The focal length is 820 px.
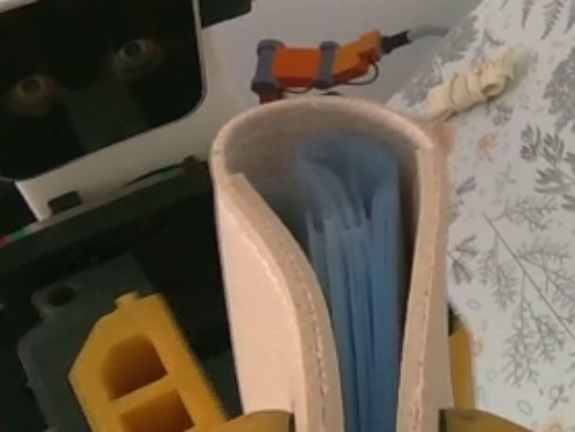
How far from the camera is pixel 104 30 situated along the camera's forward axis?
0.141 metres

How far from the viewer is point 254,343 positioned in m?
0.108

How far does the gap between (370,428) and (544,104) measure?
0.470 metres

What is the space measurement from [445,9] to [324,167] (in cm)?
65.7

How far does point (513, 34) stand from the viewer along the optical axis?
58.3cm

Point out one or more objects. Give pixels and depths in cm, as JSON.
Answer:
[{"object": "pale blue credit cards", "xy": [360, 352], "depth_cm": 9.0}, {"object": "card holder", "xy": [254, 352], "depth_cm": 10.9}]

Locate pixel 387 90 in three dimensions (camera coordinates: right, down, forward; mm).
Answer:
(95, -119, 764)

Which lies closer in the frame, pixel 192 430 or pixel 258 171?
pixel 258 171

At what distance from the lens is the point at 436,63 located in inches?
25.60

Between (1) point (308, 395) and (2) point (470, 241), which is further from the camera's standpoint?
(2) point (470, 241)

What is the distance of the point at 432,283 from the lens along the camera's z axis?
88 mm

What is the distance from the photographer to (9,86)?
0.144m

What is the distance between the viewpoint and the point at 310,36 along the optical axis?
724 millimetres

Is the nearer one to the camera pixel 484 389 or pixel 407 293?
pixel 407 293

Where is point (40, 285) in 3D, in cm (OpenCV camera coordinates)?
(-4.9, 1.4, 17.2)

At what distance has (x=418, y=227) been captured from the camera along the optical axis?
100 mm

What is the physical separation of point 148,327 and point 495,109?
450 mm

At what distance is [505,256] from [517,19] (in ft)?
0.675
